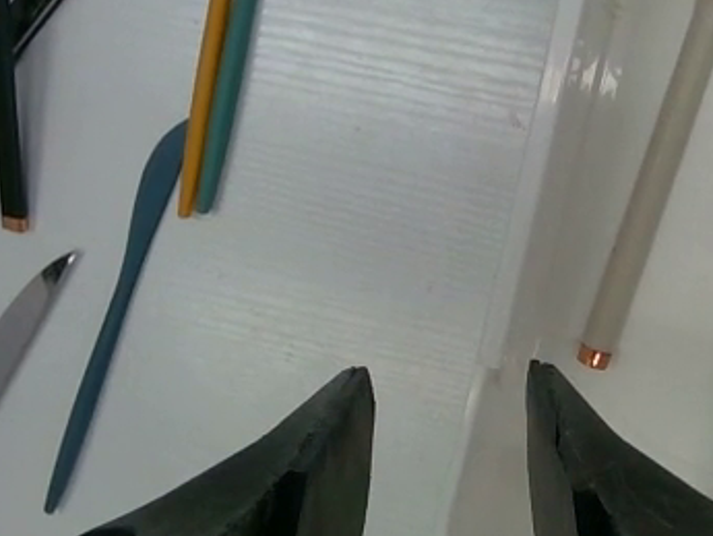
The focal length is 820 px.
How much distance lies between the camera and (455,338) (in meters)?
0.295

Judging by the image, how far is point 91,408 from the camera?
363 mm

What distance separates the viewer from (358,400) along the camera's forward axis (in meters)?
0.130

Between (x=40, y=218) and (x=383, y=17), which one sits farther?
(x=40, y=218)

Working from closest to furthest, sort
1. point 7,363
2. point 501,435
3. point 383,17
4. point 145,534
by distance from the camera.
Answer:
1. point 145,534
2. point 501,435
3. point 383,17
4. point 7,363

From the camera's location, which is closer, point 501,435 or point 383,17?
point 501,435

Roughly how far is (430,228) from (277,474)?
20.5 centimetres

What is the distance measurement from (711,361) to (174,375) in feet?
0.690

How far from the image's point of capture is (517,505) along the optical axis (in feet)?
0.873

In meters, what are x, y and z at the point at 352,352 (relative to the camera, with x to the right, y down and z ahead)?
(-0.001, 0.032, 0.313)

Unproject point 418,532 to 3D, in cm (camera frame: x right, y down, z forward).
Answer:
(2.4, 10.2, 31.3)

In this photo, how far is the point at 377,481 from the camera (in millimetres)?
316

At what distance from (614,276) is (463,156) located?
2.63 inches

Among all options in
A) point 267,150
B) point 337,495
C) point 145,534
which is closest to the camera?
point 145,534

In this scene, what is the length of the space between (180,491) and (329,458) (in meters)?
0.019

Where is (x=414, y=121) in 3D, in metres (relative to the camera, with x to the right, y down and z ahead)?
(0.021, -0.052, 0.290)

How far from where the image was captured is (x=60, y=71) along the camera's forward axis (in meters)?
0.345

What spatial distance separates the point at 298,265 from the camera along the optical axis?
31.6 cm

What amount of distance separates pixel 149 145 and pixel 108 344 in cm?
8.4

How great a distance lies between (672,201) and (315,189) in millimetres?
129

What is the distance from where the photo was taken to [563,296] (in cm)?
27.4

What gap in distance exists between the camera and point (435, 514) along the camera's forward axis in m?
0.309

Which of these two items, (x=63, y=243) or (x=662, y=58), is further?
(x=63, y=243)
